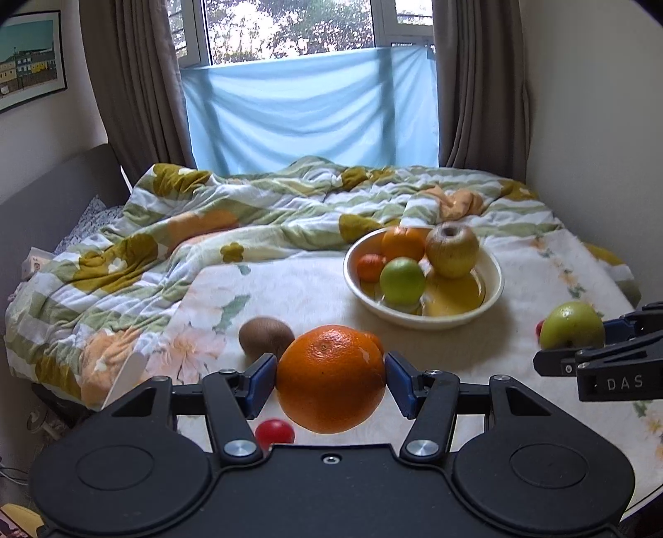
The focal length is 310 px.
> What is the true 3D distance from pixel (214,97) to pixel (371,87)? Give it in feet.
2.6 feet
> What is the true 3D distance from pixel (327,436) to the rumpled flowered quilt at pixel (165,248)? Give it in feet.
2.9 feet
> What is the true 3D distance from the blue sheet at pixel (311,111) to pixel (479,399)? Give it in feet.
5.2 feet
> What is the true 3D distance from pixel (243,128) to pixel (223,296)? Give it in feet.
4.4 feet
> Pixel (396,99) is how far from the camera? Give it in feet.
4.3 feet
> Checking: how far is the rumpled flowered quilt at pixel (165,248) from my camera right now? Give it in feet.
2.9 feet
